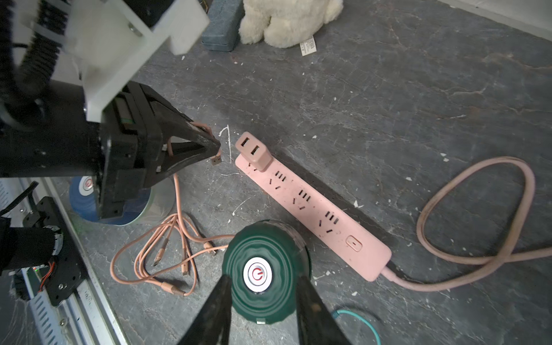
Question: For my lab report, what is the width of the plug at pixel (254,150) in millimetres? Digits only.
Answer: 28

Question: I'm about to grab the pink power strip at pixel (348,239). How wide is it in millimetres? Digits only.
Answer: 43

Question: How long is the plug at pixel (254,150) in reality in millimetres? Digits only.
Answer: 49

Question: What length does the pink power strip at pixel (348,239) have in millimetres? Digits only.
Answer: 219

Question: How far is it from the green grinder at pixel (267,259) over to the plug at pixel (254,150) in millimetres? Digits only.
Answer: 123

